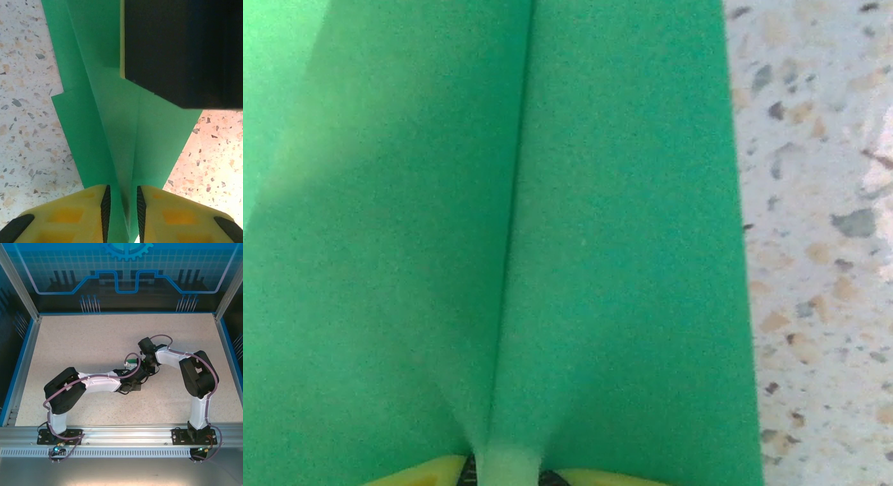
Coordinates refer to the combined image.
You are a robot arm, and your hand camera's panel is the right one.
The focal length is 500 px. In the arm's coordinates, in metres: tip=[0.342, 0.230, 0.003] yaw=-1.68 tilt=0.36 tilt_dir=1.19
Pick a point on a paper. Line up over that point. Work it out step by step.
Paper: at (615, 239)
Spot straight below the gripper: (520, 480)
Gap right in the image ≈ 0.016 m
Gap up in the image ≈ 0.048 m
Image right, in the arm's axes = (cos(yaw), sin(yaw)) = (cos(-1.68), sin(-1.68)) = (-0.109, -0.994)
Image up, in the arm's axes = (-sin(yaw), cos(yaw)) = (0.994, -0.109)
Move = gap right × image right + gap up × image up = 0.016 × (-0.109, -0.994) + 0.048 × (0.994, -0.109) = (0.046, -0.021) m
Goal = tip + move = (0.342, 0.230) + (0.046, -0.021) = (0.388, 0.209) m
Length of the move = √(0.046² + (-0.021)²) = 0.051 m
Lined up before moving (within 0.02 m)? 0.051 ≥ 0.02, so no
